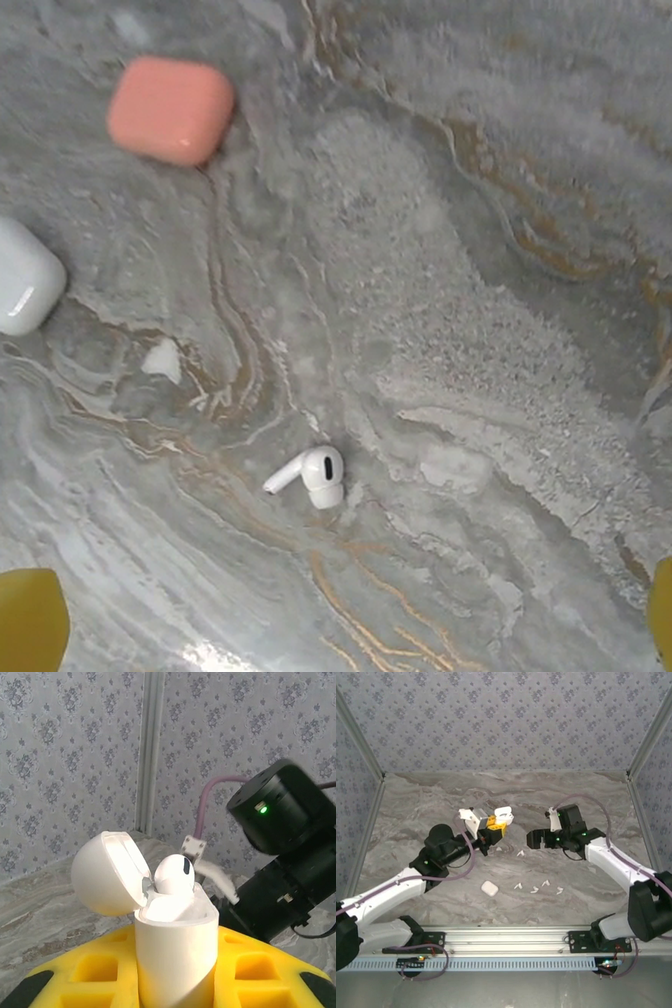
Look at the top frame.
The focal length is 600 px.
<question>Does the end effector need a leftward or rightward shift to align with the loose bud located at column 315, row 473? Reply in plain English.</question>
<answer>To grasp the loose bud located at column 315, row 473, the jaws have to slide left.</answer>
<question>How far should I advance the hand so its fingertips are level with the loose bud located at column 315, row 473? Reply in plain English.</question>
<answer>Along where the gripper points, the separation between its tips and the loose bud located at column 315, row 473 is 102 millimetres.</answer>
